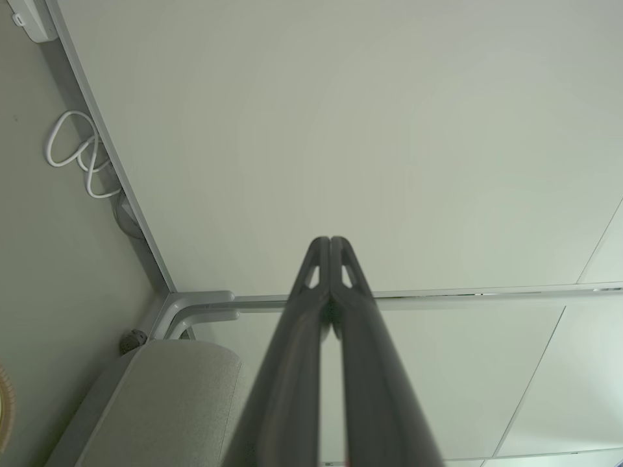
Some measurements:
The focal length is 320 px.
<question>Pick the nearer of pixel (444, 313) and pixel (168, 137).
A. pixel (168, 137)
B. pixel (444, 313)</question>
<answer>A</answer>
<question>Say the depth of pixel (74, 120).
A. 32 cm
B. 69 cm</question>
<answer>B</answer>
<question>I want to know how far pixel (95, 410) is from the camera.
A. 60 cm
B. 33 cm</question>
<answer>A</answer>
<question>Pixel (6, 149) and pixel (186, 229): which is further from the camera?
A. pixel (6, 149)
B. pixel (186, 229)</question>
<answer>B</answer>
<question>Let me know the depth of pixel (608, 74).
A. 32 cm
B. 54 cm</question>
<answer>B</answer>
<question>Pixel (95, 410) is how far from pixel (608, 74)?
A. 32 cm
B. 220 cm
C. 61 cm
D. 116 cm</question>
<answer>D</answer>
